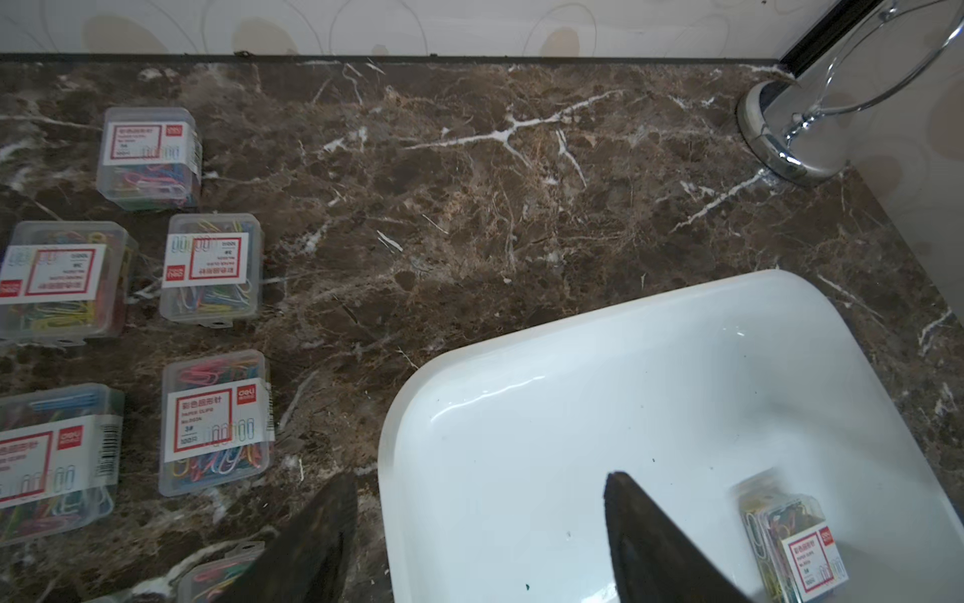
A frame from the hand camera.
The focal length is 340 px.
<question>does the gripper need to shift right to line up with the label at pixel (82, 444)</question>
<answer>No</answer>
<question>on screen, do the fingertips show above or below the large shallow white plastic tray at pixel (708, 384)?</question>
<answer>Below</answer>
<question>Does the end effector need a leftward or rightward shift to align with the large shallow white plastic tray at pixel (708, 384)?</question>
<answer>right</answer>
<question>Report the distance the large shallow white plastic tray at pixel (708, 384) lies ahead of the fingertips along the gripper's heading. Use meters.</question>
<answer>0.170</answer>
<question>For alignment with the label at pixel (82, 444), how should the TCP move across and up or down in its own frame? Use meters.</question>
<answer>left by 0.209, then down by 0.056</answer>
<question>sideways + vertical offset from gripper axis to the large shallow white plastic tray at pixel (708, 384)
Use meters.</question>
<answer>right by 0.201, then down by 0.106</answer>
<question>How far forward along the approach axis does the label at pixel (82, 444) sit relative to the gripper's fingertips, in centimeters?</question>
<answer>6.4</answer>
